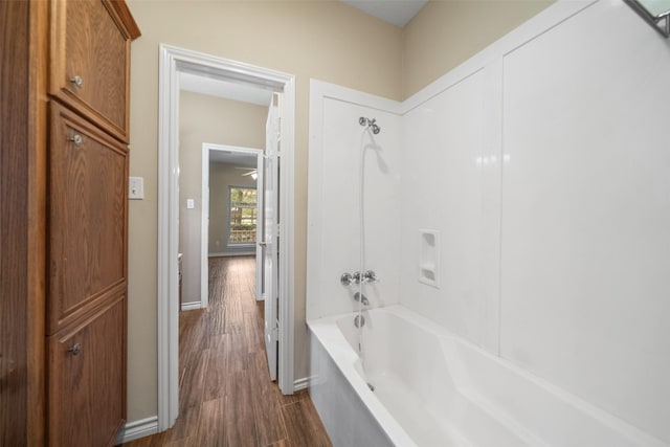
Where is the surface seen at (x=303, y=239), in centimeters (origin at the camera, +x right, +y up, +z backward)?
(-21, -10, -160)

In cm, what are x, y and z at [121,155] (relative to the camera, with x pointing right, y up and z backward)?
(-103, 33, -116)

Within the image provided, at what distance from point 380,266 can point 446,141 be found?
97cm

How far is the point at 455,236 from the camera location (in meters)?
1.45

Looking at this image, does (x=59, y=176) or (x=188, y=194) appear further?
(x=188, y=194)

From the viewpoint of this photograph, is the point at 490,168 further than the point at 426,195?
No

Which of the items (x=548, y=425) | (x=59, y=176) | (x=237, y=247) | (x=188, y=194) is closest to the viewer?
(x=59, y=176)

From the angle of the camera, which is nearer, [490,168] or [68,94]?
[68,94]

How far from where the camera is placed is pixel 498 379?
3.74ft

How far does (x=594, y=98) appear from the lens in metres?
0.89

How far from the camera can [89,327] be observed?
3.01ft

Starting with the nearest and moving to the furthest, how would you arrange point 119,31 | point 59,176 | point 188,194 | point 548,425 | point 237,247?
point 59,176, point 548,425, point 119,31, point 188,194, point 237,247

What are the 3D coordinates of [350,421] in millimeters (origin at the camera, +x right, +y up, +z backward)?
(67, -875, -1063)

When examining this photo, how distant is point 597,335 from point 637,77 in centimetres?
90

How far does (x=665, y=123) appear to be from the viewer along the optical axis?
2.44ft

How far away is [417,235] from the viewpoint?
5.66 feet

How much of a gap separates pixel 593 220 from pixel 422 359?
44.3 inches

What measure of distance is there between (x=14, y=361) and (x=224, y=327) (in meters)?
2.03

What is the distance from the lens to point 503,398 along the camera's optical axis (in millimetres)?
1104

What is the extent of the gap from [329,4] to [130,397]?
2.66 m

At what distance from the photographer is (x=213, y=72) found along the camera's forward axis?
4.64 ft

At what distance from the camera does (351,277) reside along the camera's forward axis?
1.72 meters

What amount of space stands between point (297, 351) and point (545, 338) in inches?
52.7
